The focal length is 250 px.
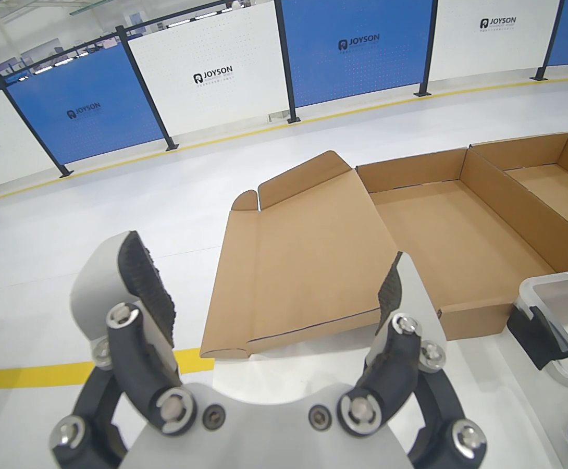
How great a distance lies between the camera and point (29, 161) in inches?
107.75

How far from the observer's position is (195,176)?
204.9 cm

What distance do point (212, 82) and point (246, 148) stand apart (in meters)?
0.819

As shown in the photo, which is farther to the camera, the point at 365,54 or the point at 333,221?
the point at 365,54

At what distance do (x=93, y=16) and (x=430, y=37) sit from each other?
3.451m

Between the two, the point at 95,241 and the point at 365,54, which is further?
the point at 365,54

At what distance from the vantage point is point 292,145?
7.255 ft

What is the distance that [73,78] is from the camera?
2285 millimetres

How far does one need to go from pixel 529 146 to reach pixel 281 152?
1814 millimetres

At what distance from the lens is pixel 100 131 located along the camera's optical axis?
2.631 m

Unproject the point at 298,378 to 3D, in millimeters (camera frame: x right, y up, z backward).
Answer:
(17, -163, -277)

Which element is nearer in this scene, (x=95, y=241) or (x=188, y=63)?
(x=95, y=241)

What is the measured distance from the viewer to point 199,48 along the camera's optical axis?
2254 mm

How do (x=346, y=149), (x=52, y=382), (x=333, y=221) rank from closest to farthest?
(x=333, y=221) → (x=52, y=382) → (x=346, y=149)

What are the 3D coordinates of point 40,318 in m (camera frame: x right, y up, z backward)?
(-1.321, -0.456, -1.196)

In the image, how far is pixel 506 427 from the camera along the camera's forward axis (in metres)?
0.215

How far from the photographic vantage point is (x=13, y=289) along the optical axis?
1398 millimetres

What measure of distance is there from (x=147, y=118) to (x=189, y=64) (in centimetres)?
74.3

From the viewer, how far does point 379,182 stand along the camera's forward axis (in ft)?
1.641

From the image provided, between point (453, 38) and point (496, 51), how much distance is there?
572 millimetres

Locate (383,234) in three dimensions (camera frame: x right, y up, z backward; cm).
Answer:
(13.2, 0.0, -33.8)

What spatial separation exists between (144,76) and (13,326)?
7.853ft

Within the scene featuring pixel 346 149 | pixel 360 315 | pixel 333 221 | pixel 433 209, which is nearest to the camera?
pixel 360 315
